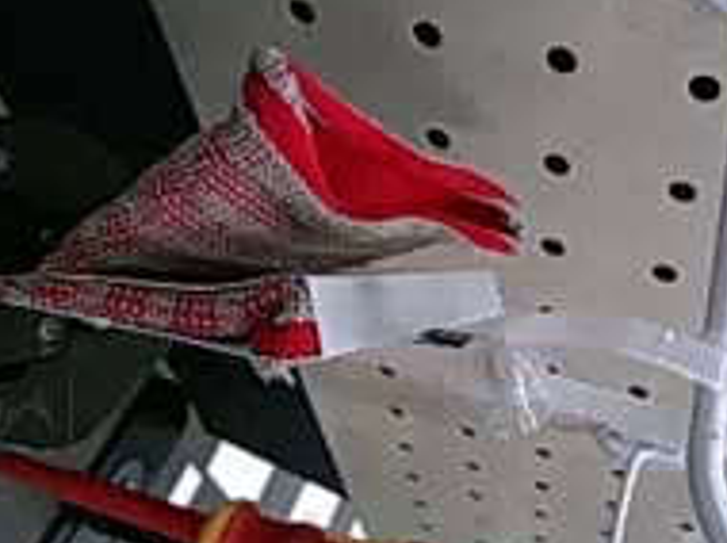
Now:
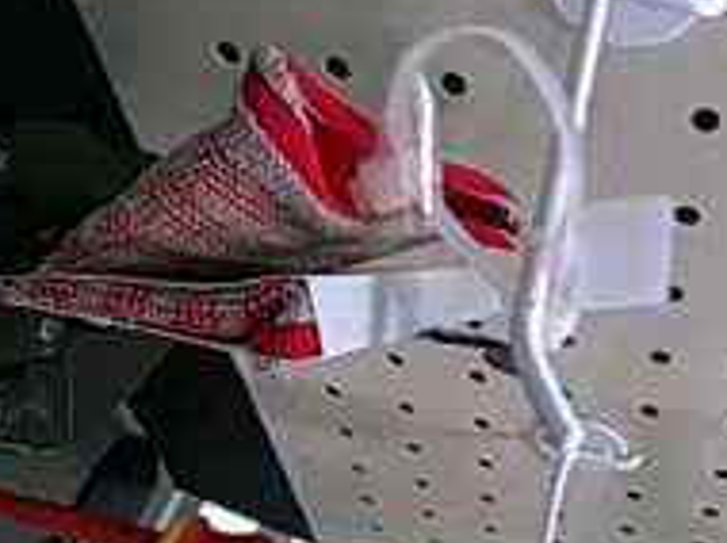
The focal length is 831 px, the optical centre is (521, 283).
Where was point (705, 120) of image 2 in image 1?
out of view
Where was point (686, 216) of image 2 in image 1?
out of view
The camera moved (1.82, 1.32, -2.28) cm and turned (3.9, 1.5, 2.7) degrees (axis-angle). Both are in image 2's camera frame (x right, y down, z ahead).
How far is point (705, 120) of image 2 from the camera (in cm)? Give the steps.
Match in image 1: out of view, so can't triangulate
Estimated depth ~ 18.7 cm
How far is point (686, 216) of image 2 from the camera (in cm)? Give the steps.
Match in image 1: out of view, so can't triangulate
Estimated depth ~ 21.0 cm
